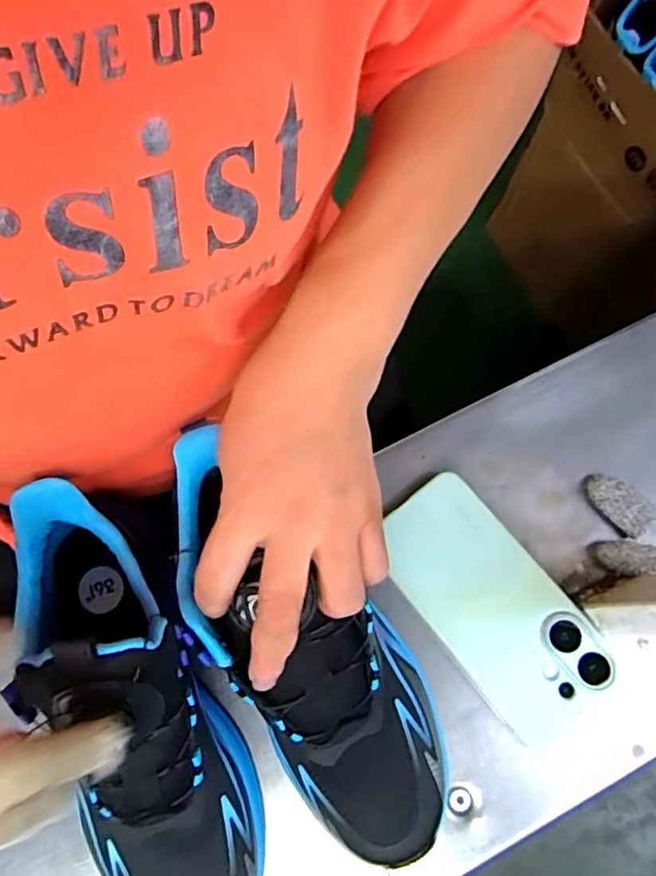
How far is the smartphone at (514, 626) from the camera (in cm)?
37.8
